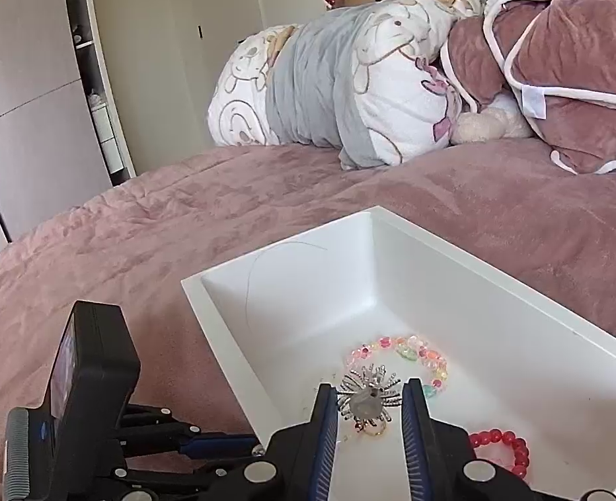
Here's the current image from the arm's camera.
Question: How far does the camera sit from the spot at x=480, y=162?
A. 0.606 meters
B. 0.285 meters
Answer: A.

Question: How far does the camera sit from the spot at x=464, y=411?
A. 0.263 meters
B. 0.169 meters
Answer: A.

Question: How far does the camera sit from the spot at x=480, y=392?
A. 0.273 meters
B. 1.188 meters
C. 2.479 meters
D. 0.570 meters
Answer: A.

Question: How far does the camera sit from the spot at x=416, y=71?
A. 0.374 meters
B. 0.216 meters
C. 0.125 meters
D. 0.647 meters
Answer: D.

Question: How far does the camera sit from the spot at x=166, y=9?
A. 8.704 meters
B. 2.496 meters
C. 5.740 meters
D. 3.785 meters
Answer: B.

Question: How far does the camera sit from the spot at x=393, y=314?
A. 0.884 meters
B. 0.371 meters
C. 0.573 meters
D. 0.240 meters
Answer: B.

